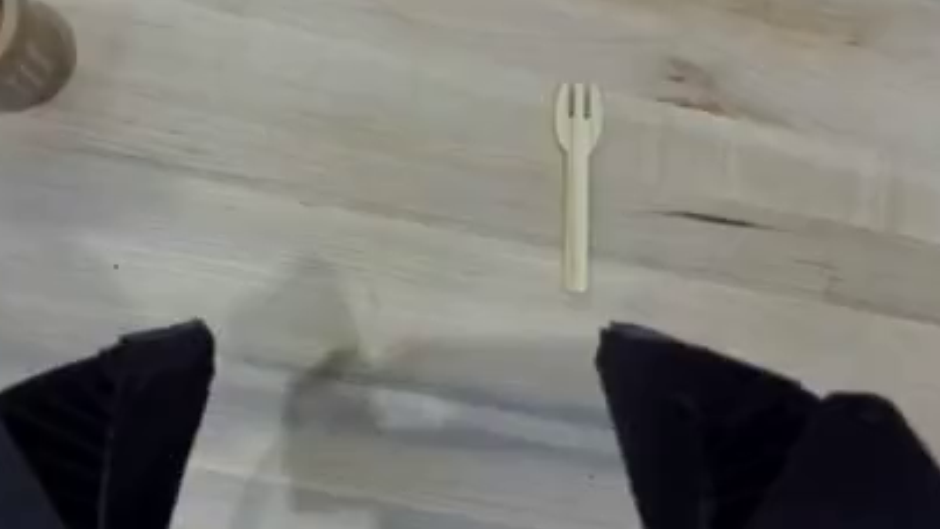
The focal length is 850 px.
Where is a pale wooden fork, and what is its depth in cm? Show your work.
Position in the image: (581, 98)
Opposite edges: (579, 84), (579, 291)
Size in pixels = 291 − 84 = 207 px
Physical size ≈ 11.1 cm
Depth = focal length × physical size / size in pixels = 850 × 11.1 / 207 = 45.6 cm
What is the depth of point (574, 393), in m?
0.444
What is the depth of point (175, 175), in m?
0.438
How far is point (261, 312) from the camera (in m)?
0.436
